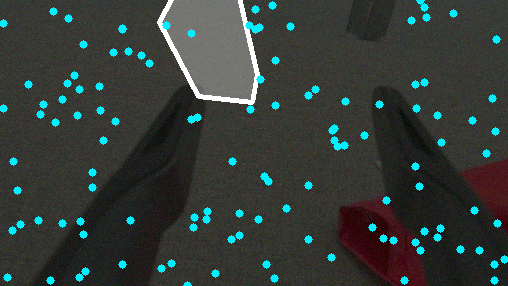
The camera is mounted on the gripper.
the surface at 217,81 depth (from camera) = 33.4 centimeters
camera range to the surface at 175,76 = 33.5 centimeters
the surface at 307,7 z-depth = 71.9 centimeters
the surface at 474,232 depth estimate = 6.8 centimeters
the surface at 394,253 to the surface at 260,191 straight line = 8.0 centimeters
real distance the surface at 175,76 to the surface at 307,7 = 45.4 centimeters
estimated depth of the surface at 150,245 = 7.9 centimeters
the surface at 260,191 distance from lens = 25.3 centimeters
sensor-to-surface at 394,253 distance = 21.3 centimeters
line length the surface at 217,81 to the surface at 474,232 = 28.1 centimeters
